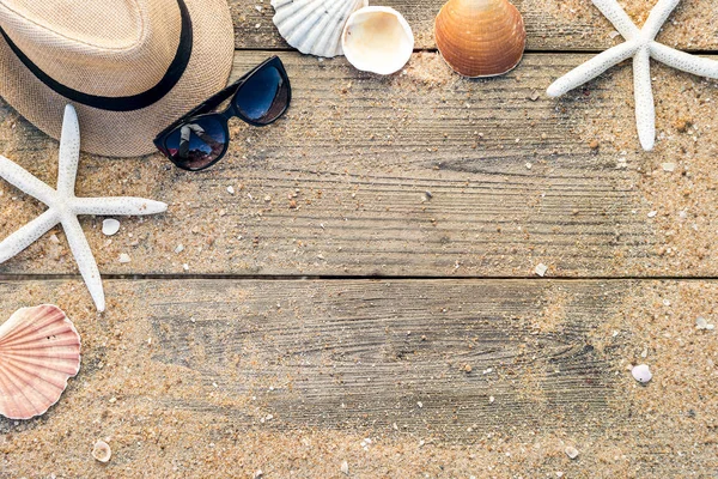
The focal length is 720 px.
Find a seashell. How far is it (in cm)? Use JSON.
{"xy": [377, 40], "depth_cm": 69.6}
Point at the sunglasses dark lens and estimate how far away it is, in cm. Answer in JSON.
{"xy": [198, 143], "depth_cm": 67.8}
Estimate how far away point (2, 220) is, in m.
0.698
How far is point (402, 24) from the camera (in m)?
0.684
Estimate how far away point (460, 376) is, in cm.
70.7
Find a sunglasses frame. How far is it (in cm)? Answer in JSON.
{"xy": [225, 114], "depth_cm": 66.7}
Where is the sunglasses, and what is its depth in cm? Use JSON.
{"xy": [213, 128], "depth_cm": 67.4}
